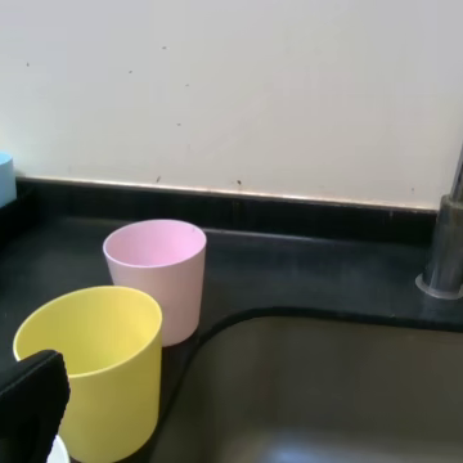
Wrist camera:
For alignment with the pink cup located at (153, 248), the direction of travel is left.
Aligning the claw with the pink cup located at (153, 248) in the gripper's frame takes 10 cm left and 10 cm down.
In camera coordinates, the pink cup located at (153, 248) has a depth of 35 cm.
